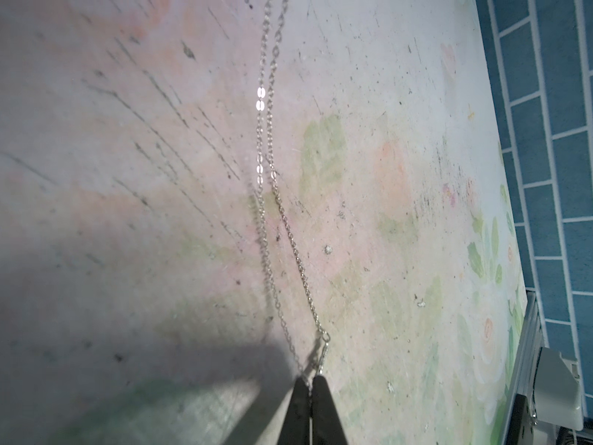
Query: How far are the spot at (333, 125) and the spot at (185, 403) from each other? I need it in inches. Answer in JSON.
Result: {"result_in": 4.8}
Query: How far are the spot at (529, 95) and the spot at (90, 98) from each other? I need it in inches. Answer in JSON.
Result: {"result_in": 19.7}
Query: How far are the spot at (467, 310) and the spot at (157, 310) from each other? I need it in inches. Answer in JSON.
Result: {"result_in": 10.0}
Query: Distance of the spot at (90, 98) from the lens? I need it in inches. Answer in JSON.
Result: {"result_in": 2.8}
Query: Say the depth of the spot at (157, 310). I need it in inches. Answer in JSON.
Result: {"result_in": 2.9}
